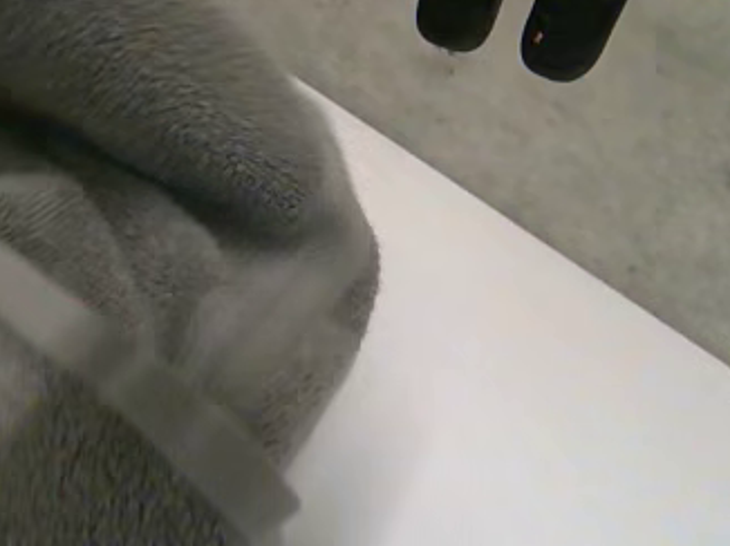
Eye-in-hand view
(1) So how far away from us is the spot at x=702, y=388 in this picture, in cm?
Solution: Looks like 57.8 centimetres.
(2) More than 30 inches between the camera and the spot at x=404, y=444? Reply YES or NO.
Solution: NO.
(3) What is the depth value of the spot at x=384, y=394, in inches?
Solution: It's roughly 14.7 inches from the lens.
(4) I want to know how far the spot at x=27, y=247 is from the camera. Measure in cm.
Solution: I'd say 23.6 centimetres.
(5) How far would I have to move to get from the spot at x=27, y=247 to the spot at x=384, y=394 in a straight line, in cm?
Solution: About 17.9 centimetres, straight-line.
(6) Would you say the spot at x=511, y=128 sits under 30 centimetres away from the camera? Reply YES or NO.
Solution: NO.
